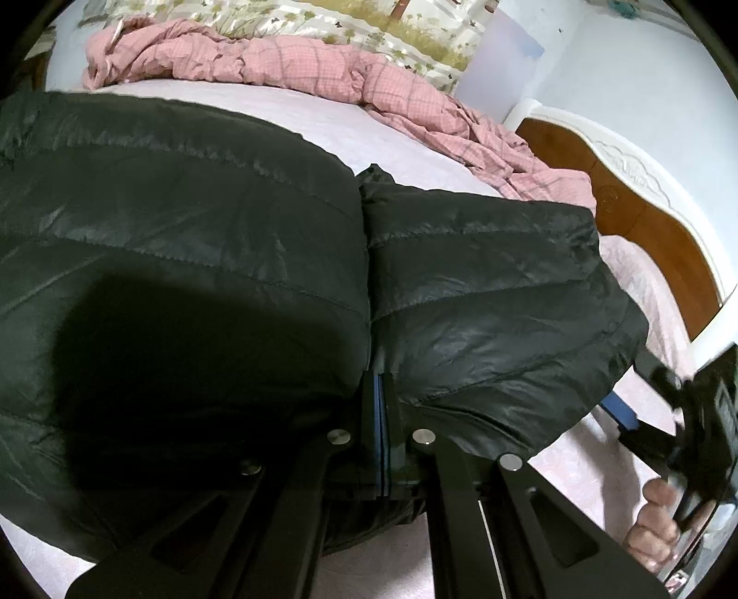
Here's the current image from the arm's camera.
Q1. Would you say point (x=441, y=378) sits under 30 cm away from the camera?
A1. Yes

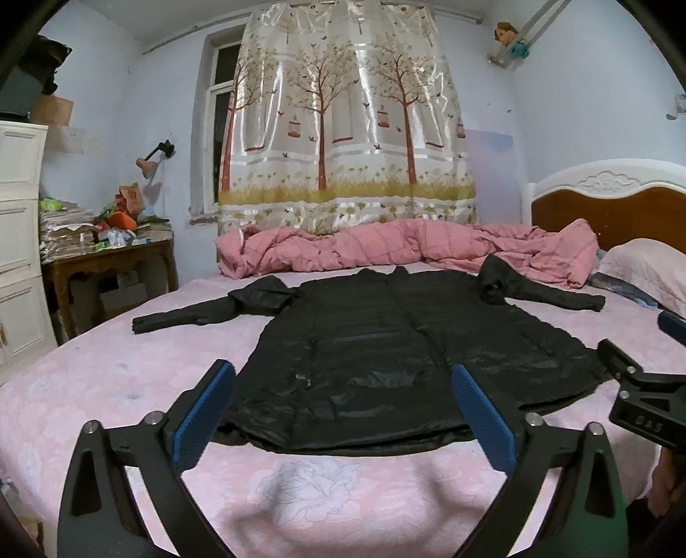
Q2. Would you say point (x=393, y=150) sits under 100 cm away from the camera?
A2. No

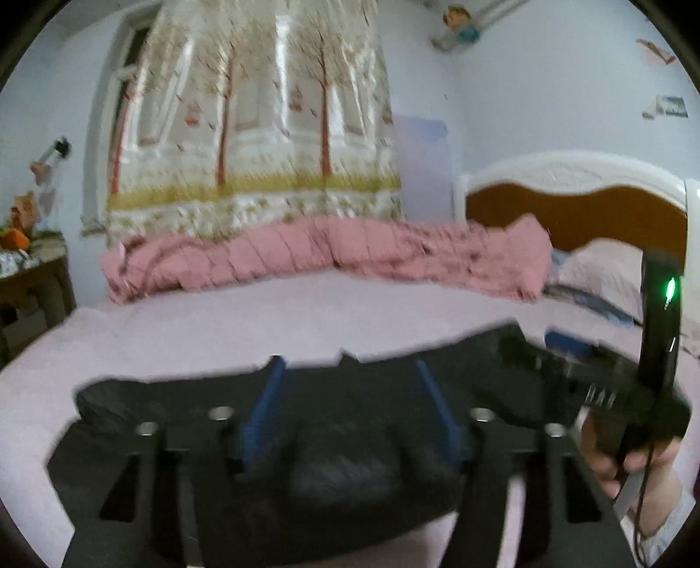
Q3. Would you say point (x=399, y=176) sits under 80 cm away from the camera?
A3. No

